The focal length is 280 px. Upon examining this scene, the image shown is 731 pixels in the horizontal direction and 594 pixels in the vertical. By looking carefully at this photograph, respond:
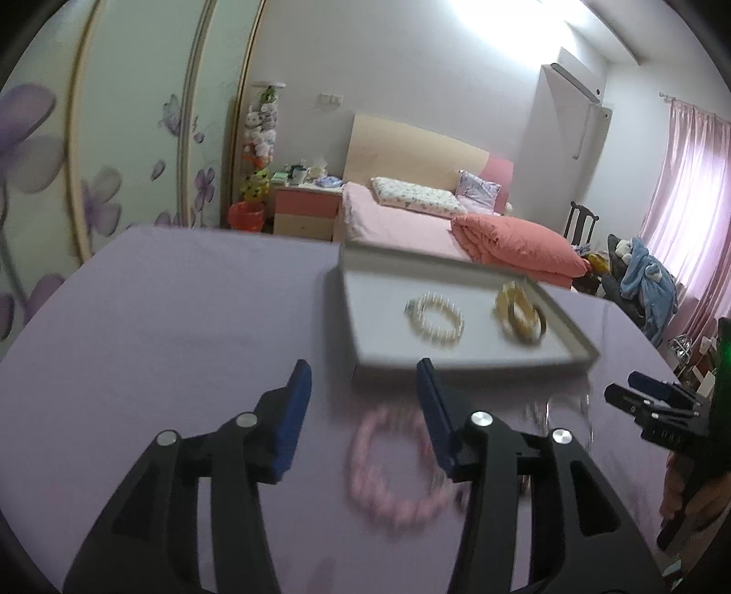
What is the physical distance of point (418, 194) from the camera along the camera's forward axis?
1808 mm

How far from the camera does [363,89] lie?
1659 millimetres

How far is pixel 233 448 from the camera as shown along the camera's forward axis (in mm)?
61

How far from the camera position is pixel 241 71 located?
134.0 centimetres

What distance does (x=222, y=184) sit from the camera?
1707mm

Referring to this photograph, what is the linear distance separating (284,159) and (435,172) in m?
1.18

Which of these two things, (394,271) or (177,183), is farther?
(177,183)

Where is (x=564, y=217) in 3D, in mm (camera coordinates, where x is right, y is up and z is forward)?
(2248, 907, 2478)

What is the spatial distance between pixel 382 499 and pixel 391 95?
2278 mm

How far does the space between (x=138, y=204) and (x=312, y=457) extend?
3.715 ft

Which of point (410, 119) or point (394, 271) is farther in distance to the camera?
point (410, 119)

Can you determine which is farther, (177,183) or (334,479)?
(177,183)

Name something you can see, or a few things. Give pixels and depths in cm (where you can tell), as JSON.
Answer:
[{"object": "pink bracelet", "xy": [395, 471]}, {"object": "purple counter", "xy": [183, 311], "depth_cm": 23.3}]

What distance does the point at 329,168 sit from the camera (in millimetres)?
1977

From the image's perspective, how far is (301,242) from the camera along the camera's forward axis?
0.40 m

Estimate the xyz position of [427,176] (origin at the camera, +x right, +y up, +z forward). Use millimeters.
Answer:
(496, 962, 2037)

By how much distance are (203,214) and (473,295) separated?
1.65m

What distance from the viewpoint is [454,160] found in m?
1.99
